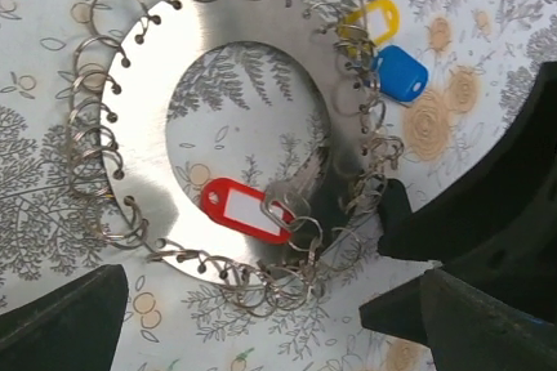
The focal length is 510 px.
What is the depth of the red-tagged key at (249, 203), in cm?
24.9
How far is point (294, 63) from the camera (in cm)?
25.1
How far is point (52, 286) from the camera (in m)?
0.196
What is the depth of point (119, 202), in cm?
20.8
